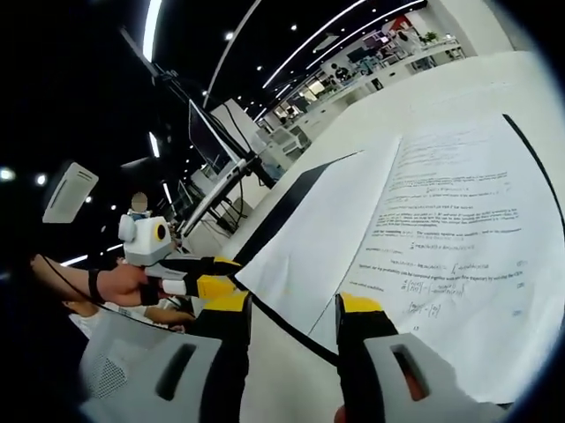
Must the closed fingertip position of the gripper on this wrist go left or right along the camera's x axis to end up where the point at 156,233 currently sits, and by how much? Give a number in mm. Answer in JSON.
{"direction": "left", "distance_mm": 196}

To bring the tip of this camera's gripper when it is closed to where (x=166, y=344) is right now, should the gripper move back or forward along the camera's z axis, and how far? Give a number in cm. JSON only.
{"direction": "back", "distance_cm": 7.8}

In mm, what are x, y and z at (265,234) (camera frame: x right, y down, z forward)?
(-47, 37, 359)

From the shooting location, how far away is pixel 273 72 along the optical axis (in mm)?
4278

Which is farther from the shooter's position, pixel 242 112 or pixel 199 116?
pixel 242 112

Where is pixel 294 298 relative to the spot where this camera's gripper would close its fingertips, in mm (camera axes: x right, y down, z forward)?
(1, 20, 46)

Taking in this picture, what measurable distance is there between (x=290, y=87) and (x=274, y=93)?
1.643 feet

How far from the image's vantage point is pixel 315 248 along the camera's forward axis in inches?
8.28

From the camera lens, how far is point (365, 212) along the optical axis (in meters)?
0.190

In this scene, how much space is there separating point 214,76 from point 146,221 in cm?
393.6

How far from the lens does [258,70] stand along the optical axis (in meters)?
3.830

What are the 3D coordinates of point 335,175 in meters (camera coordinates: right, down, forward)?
(0.083, -0.074, 0.331)

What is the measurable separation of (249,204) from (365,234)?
6.233ft

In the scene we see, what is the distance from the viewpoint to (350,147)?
393 mm

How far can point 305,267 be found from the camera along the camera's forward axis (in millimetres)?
196

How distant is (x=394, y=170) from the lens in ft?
0.663

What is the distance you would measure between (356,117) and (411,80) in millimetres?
356

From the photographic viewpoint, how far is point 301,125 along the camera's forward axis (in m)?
2.684

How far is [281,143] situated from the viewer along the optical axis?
10.598ft

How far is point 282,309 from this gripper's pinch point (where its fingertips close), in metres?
0.056

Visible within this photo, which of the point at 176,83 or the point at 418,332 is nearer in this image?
the point at 418,332

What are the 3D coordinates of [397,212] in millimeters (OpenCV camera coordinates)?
(101, -3, 154)

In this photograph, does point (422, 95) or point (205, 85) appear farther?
point (205, 85)

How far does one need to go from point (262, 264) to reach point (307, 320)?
145mm

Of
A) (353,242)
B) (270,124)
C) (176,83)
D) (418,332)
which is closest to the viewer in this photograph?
(418,332)

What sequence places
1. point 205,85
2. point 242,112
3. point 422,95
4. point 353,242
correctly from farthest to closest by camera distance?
point 242,112, point 205,85, point 422,95, point 353,242

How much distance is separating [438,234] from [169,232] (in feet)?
1.114
